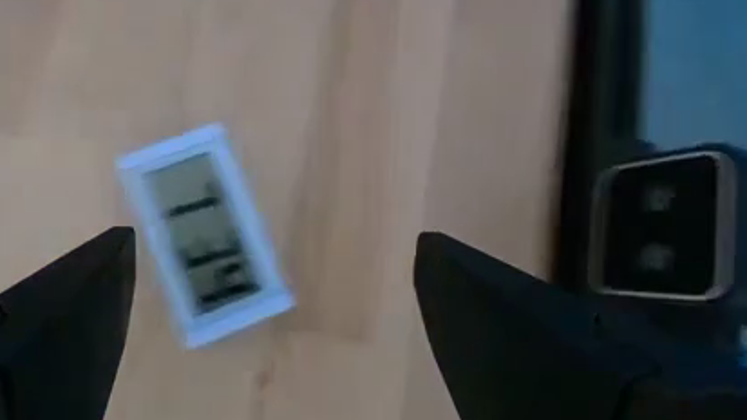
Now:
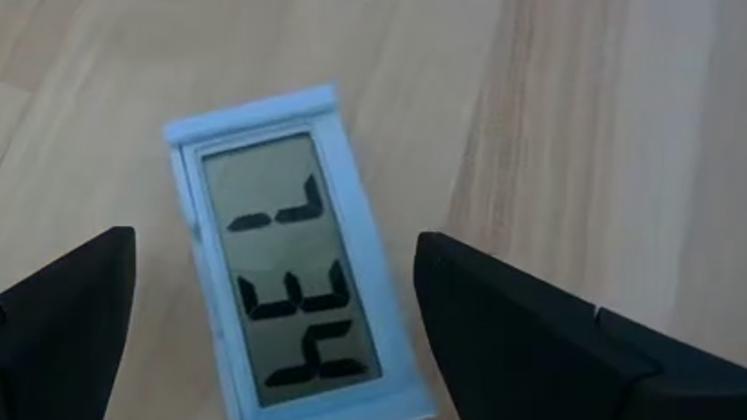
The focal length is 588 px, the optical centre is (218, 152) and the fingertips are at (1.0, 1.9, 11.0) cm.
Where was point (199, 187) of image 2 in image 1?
[145, 192]
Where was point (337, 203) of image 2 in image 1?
[228, 193]
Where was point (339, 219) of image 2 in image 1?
[230, 203]
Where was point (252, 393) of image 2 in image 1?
[191, 309]
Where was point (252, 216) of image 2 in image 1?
[180, 206]
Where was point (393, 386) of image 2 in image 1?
[270, 294]
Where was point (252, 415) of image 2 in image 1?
[193, 321]
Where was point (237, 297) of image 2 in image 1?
[179, 256]
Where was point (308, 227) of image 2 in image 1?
[212, 210]
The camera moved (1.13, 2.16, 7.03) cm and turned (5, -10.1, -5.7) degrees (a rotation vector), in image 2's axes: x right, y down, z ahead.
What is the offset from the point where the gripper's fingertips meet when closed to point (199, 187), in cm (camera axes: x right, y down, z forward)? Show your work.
In image 1: (145, 192)
Lens distortion: small
Corrected for the turn = (145, 192) rotated by (-5, 10.1, 5.7) degrees = (243, 241)
Shift in y = 241 − 187 = 54 px
Pixels from centre = 241 − 152 = 89 px
Depth = (focal length × move down − pixels from centre × move ahead) / shift = (588 × 2.16 − 89 × 7.03) / 54 = (1270.08 − 625.67) / 54 = 644.41 / 54 = 11.9 cm
Right of the camera = (x − centre x) × depth / focal length = (199 − 218) × 11.9 / 588 = -0.4 cm
Down from the camera = (y − centre y) × depth / focal length = (187 − 152) × 11.9 / 588 = 0.7 cm
Offset = (right, down, depth) − fingertips = (-0.4, 0.7, 11.9) − (1.0, 1.9, 11.0) = (-1.4, -1.2, 0.9) cm
Would the fingertips close on that exact spot? maybe
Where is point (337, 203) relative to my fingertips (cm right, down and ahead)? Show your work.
In image 1: (228, 193)
Lens distortion: small
Corrected for the turn = (228, 193) rotated by (-5, 10.1, 5.7) degrees = (327, 252)
Shift in y = 252 − 203 = 49 px
Pixels from centre = 252 − 152 = 100 px
Depth = (focal length × move down − pixels from centre × move ahead) / shift = (588 × 2.16 − 100 × 7.03) / 49 = (1270.08 − 703) / 49 = 567.08 / 49 = 11.6 cm
Right of the camera = (x − centre x) × depth / focal length = (337 − 218) × 11.6 / 588 = 2.3 cm
Down from the camera = (y − centre y) × depth / focal length = (203 − 152) × 11.6 / 588 = 1.0 cm
Offset = (right, down, depth) − fingertips = (2.3, 1.0, 11.6) − (1.0, 1.9, 11.0) = (1.3, -0.9, 0.6) cm
Would the fingertips close on that exact spot? maybe
